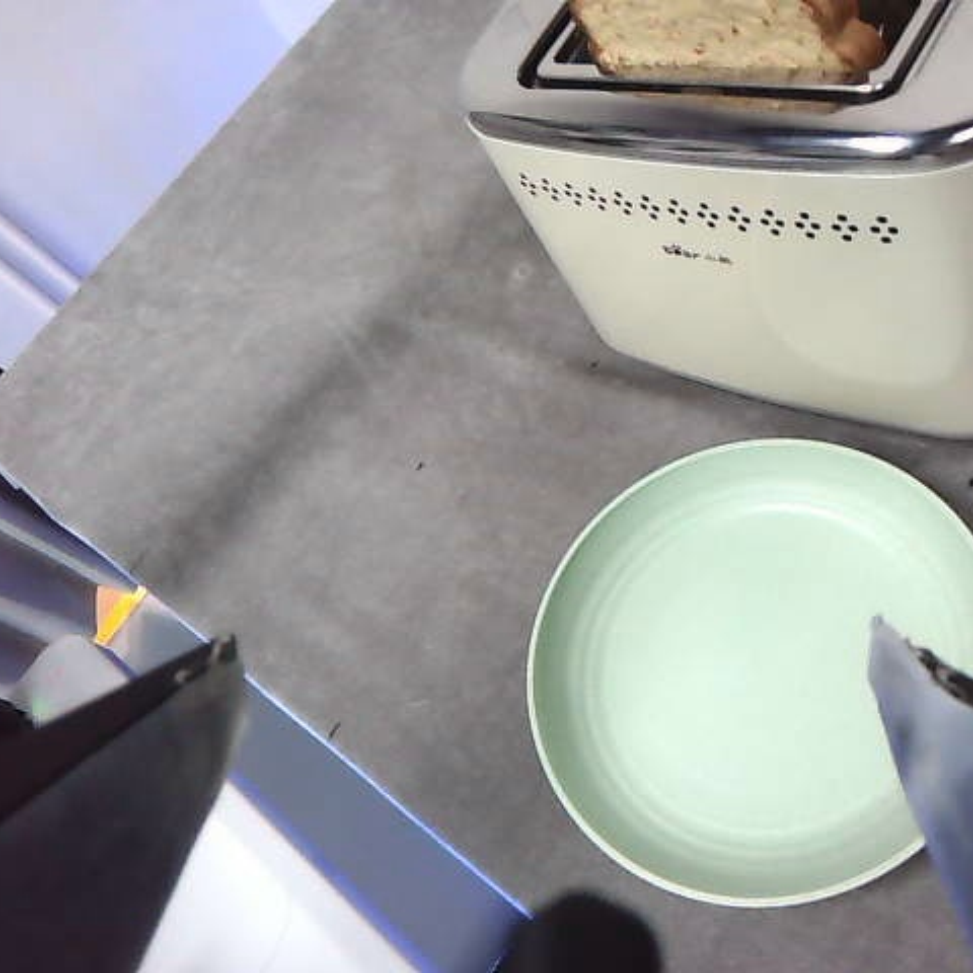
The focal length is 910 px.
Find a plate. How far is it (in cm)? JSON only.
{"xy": [773, 671], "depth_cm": 39.1}
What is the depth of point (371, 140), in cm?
75.1
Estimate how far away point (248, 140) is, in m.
0.840
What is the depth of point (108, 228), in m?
1.337
